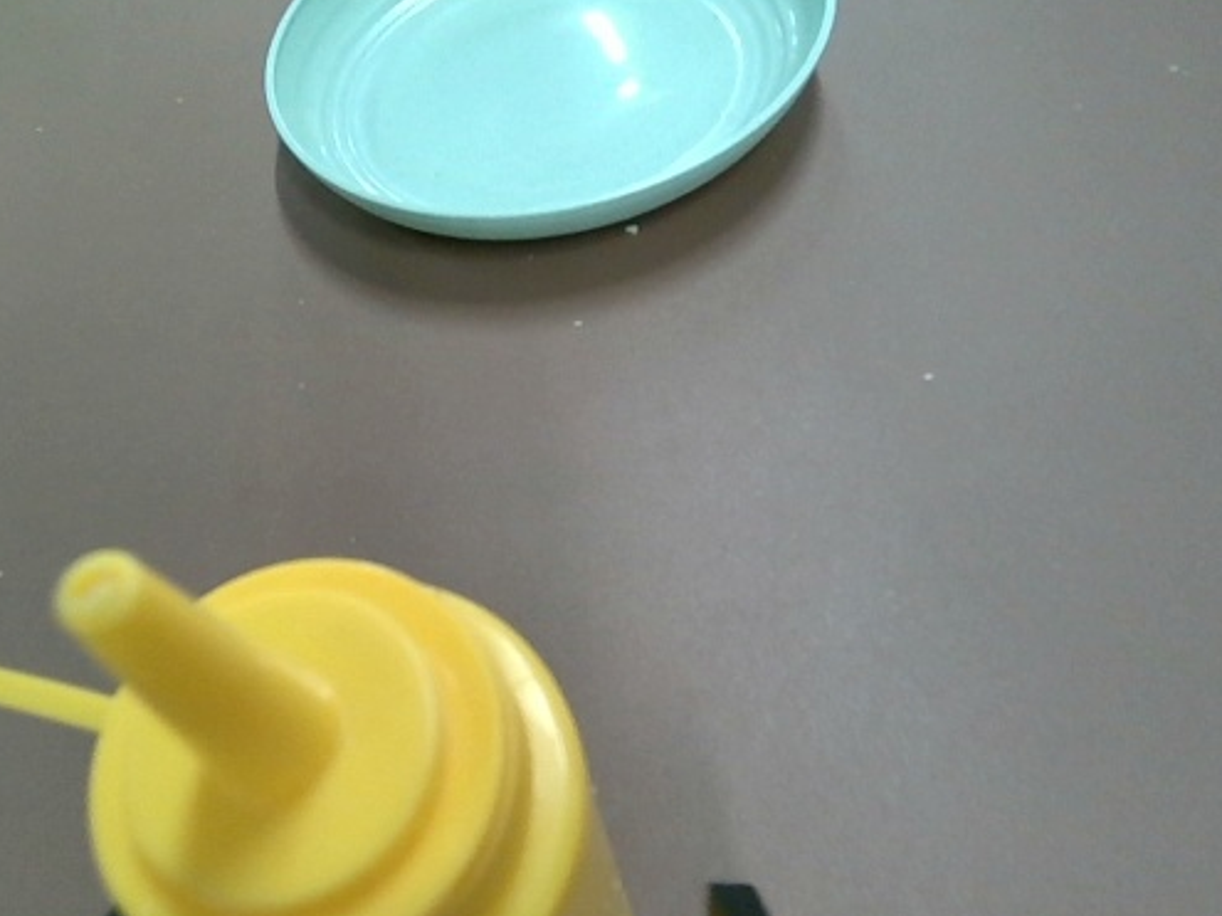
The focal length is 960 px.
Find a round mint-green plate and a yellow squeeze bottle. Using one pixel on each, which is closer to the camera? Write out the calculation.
Round mint-green plate: pixel (467, 99), depth ≈ 34.7 cm
Yellow squeeze bottle: pixel (351, 840), depth ≈ 7.8 cm
Depths: 7.8 < 34.7
Answer: yellow squeeze bottle
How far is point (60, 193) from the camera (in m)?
0.37
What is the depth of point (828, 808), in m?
0.21
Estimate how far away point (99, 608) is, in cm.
5.6
